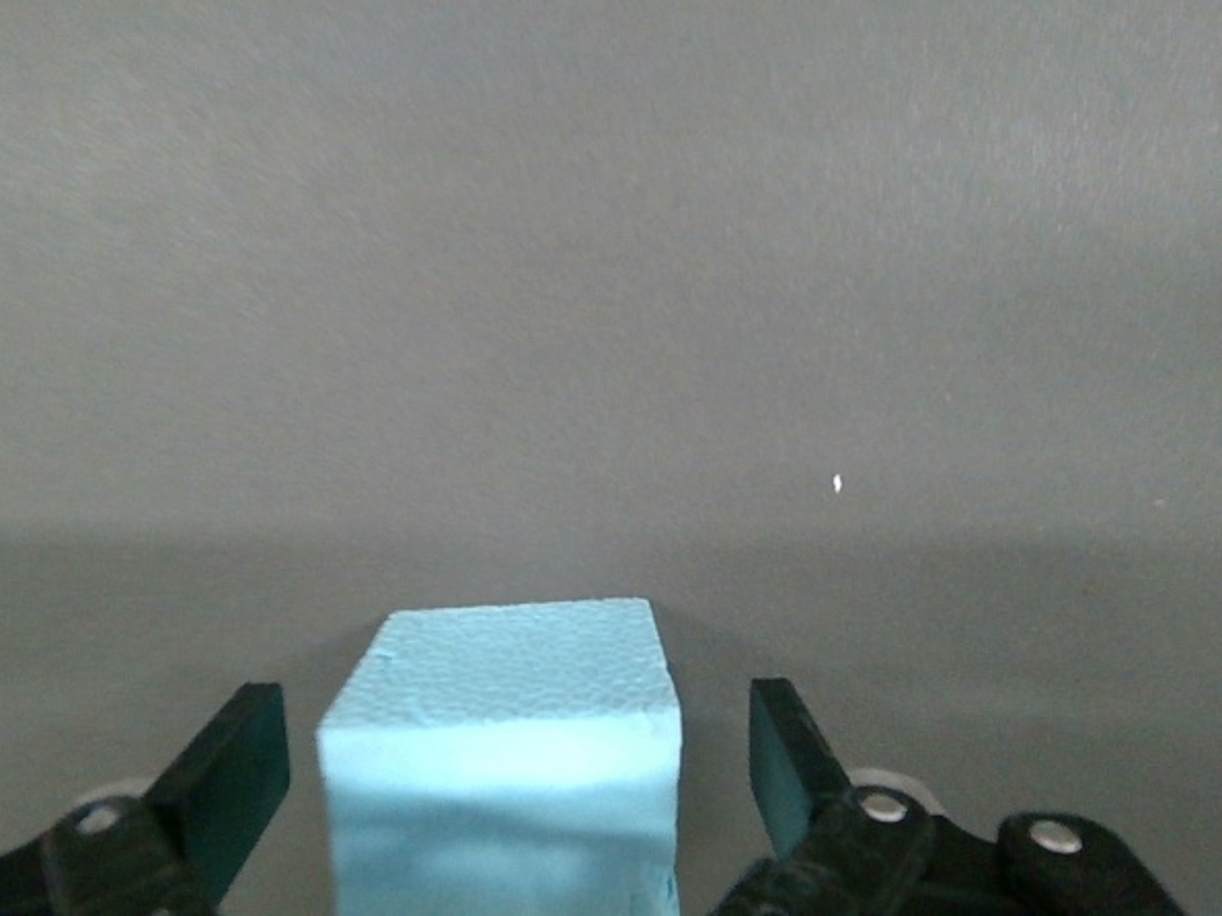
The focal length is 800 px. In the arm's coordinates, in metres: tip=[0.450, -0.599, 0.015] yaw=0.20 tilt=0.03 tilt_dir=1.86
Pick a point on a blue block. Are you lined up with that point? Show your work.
Blue block: at (504, 754)
Going straight down, the gripper lands at: (521, 732)
Error right in the image ≈ 0.000 m
Error up in the image ≈ 0.014 m (measured in the arm's xy plane; from this camera angle, the point appears below the landing spot)
Image right, in the arm's axes = (cos(yaw), sin(yaw)) = (cos(0.20), sin(0.20)) = (0.980, 0.199)
Image up, in the arm's axes = (-sin(yaw), cos(yaw)) = (-0.199, 0.980)
Move = error right × image right + error up × image up = 0.000 × (0.980, 0.199) + 0.014 × (-0.199, 0.980) = (-0.003, 0.014) m
Target = tip + move = (0.450, -0.599) + (-0.003, 0.014) = (0.447, -0.585) m
Distance to move = √((-0.003)² + 0.014²) = 0.014 m
Lined up (within 0.02 m)? 0.014 < 0.02, so yes
